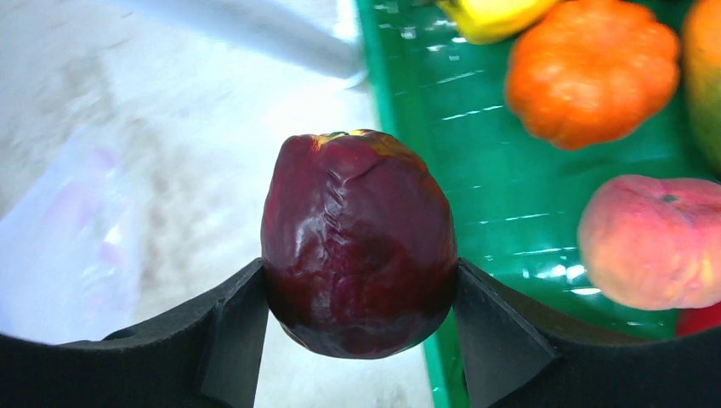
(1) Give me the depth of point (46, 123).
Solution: Roughly 44.2 centimetres from the viewpoint.
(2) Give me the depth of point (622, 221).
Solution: Roughly 19.0 centimetres from the viewpoint.
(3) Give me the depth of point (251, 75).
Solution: Roughly 32.7 centimetres from the viewpoint.
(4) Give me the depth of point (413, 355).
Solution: Roughly 31.9 centimetres from the viewpoint.
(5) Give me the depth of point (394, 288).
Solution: Roughly 11.5 centimetres from the viewpoint.
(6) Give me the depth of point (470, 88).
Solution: Roughly 26.1 centimetres from the viewpoint.
